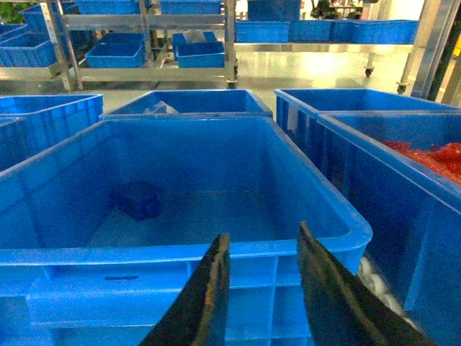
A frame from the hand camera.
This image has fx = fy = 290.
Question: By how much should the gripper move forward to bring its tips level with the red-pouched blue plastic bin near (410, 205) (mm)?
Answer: 171 mm.

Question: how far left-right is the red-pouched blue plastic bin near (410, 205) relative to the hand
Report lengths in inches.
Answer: 6.8 in right.

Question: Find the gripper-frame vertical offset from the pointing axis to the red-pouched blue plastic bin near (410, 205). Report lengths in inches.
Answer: 4.2 in down.

